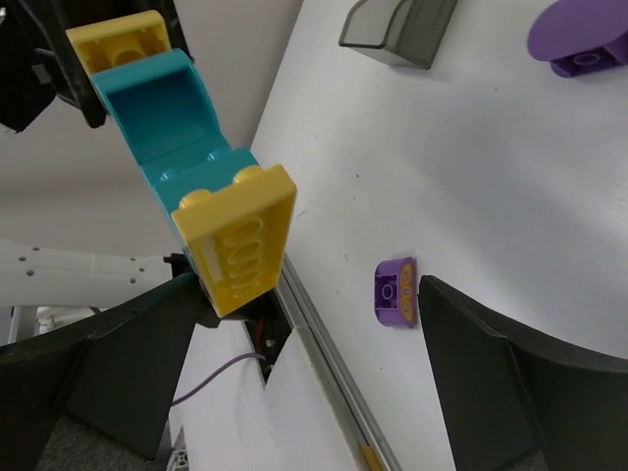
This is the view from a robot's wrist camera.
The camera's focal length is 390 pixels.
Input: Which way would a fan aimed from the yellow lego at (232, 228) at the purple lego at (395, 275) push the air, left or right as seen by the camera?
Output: right
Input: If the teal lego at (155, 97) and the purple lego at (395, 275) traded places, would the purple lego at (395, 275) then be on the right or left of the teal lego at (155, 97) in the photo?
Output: left
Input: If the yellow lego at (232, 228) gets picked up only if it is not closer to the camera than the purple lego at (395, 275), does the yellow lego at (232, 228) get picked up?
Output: no
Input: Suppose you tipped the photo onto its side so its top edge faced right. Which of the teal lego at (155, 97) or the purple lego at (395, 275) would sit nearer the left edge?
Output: the purple lego
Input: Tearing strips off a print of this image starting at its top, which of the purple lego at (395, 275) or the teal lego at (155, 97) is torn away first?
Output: the teal lego
